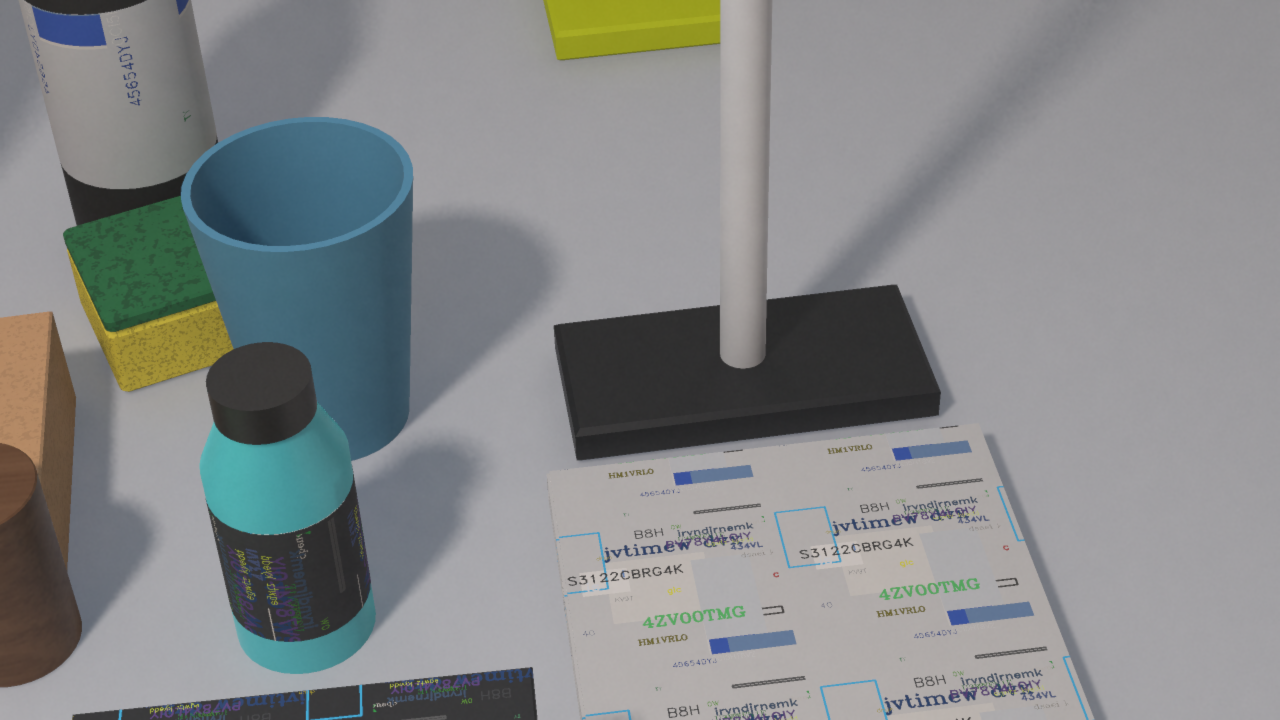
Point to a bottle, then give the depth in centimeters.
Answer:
[284, 513], 58.6 centimeters

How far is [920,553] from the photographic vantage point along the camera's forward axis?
2.114ft

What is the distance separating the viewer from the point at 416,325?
758mm

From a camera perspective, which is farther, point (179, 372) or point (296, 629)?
point (179, 372)

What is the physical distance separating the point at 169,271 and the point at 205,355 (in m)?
0.033

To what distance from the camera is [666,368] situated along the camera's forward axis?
0.713 m

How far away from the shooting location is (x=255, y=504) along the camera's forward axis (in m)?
0.583

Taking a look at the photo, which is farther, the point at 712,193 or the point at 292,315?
the point at 712,193

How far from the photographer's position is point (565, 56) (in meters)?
0.892

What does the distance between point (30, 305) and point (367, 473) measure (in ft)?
0.553

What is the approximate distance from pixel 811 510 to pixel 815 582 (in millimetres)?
32

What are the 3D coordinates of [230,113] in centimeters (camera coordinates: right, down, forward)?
(-17.5, -10.6, 87.0)

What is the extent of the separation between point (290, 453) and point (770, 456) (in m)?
0.175

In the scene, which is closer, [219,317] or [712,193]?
[219,317]

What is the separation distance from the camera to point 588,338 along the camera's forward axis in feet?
2.384

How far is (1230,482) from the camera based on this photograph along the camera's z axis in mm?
684

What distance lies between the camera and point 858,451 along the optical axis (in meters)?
0.681

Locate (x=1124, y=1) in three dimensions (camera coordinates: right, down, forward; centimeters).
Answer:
(22.0, -16.3, 92.2)
